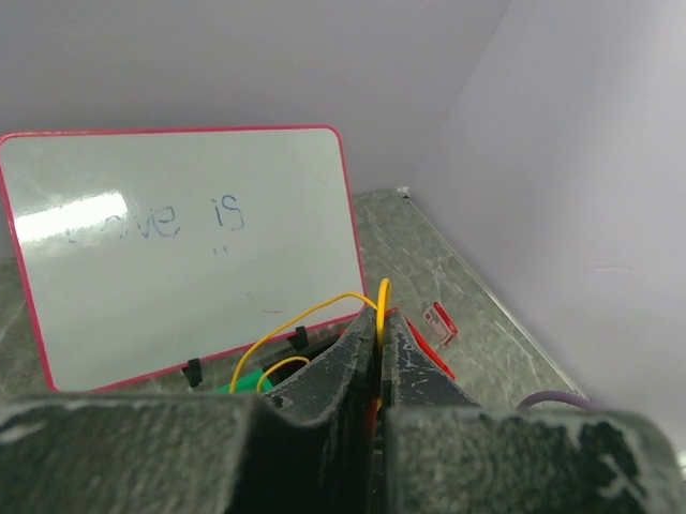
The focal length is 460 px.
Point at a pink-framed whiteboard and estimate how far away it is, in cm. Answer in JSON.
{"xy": [183, 225], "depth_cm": 58.4}
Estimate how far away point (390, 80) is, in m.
0.819
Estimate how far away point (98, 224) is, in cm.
53.1
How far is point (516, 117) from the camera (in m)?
0.897
